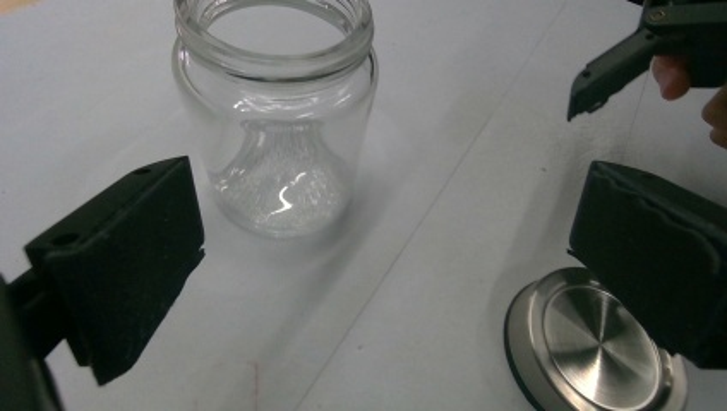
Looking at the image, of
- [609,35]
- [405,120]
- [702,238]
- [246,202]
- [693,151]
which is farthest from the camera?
[609,35]

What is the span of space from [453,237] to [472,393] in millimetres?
76

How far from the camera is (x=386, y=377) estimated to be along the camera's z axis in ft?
0.52

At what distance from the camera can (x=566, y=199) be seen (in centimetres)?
23.0

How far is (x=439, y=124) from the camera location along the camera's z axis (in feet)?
0.81

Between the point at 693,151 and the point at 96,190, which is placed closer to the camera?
the point at 96,190

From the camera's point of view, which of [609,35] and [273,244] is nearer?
[273,244]

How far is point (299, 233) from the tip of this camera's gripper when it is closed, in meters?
0.09

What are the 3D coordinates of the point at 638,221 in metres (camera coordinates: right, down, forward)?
(0.052, 0.003, 0.069)

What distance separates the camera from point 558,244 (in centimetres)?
21.0

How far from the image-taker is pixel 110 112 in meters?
0.21

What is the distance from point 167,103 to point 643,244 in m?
0.24

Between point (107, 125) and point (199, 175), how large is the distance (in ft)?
0.21

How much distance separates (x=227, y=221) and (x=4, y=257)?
9.3 cm

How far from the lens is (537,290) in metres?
0.17

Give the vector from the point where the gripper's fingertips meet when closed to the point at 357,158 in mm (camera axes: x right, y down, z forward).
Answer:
(-8, -24, 114)

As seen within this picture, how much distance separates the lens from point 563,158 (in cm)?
24.9

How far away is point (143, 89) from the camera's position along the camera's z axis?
0.23 m

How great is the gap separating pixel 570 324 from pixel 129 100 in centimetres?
26.4

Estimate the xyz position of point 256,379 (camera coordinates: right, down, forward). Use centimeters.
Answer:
(-4.4, 7.1, 15.1)

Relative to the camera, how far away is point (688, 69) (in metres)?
0.16

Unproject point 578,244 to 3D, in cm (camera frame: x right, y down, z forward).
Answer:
(4.8, 0.9, 8.3)

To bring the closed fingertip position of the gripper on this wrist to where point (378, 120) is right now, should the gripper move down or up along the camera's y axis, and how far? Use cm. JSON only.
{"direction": "up", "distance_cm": 5.1}

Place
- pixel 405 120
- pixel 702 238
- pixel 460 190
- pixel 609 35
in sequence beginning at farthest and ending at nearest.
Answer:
pixel 609 35 > pixel 405 120 > pixel 460 190 > pixel 702 238

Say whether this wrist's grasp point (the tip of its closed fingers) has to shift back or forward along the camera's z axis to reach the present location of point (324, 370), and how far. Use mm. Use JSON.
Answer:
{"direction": "forward", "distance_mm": 49}

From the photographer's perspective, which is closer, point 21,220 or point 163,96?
point 21,220

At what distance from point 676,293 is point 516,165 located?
186 millimetres
